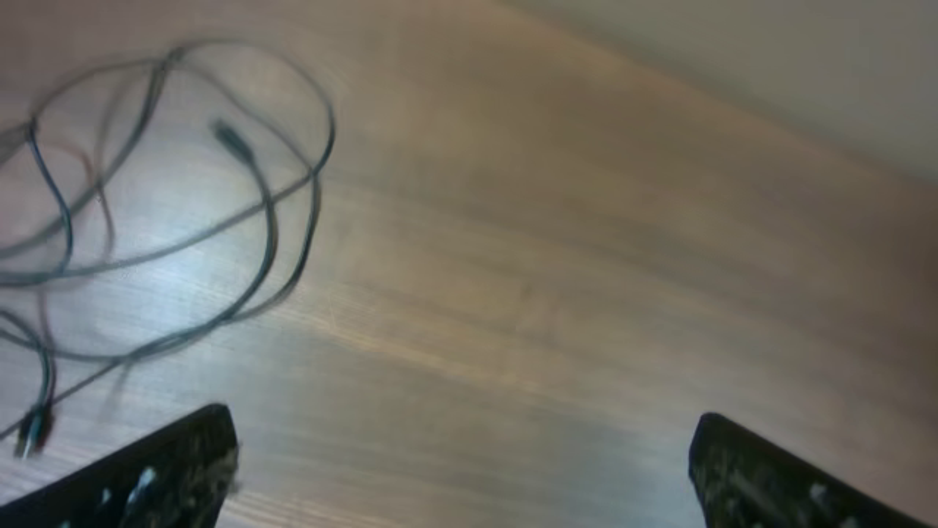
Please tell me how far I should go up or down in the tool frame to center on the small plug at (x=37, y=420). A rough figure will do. It's 0.17 metres down.
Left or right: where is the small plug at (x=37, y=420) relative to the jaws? From what I can see, left.
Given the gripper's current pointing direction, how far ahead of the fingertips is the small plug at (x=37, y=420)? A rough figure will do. 0.18 metres or so.
